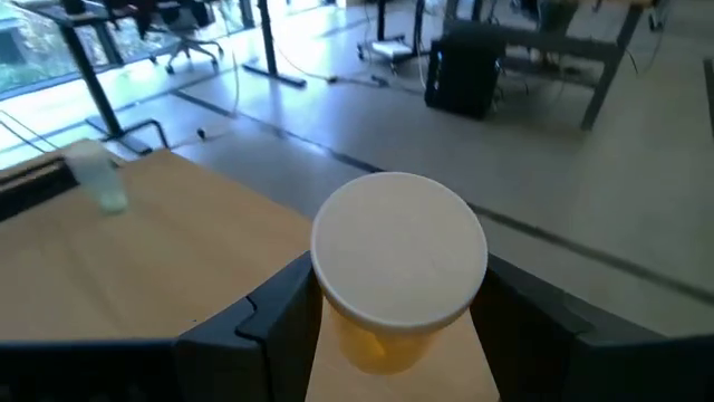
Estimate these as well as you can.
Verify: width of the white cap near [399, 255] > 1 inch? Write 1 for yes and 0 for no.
1
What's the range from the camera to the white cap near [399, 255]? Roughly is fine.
3 inches
